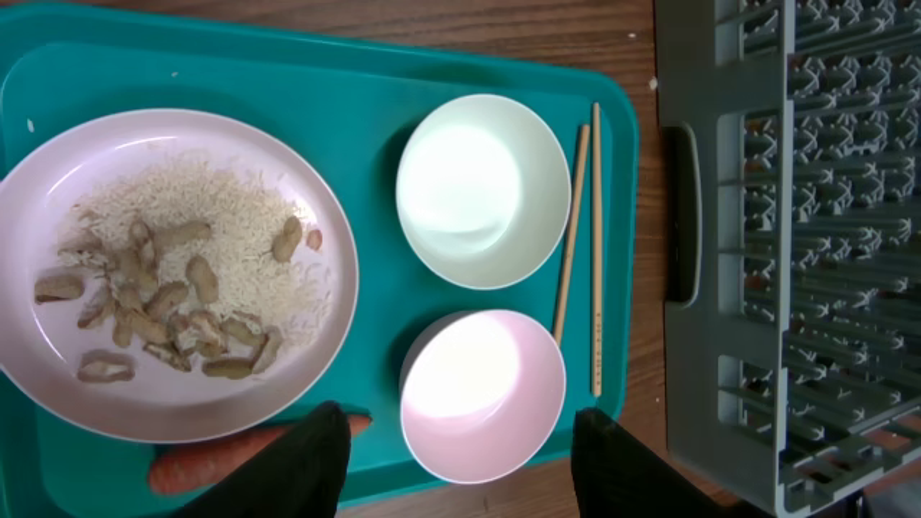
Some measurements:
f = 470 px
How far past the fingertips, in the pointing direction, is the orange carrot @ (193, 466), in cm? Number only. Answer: 11.5
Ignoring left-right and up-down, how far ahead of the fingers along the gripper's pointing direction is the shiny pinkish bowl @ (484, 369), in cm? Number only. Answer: 21.0
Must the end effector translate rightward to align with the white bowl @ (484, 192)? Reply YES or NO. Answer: YES
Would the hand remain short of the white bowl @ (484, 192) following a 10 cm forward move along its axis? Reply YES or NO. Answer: YES
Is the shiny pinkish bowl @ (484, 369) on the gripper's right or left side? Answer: right
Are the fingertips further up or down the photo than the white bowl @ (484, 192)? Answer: down
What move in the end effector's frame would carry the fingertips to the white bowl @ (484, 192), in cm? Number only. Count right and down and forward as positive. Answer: [1.6, 3.2, 25.3]
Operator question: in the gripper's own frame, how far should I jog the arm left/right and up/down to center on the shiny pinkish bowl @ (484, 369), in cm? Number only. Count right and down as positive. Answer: [1.7, 15.7]
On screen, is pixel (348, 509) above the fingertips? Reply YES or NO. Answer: NO
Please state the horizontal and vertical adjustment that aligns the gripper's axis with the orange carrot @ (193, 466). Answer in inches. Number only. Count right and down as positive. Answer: [-6.0, 5.9]
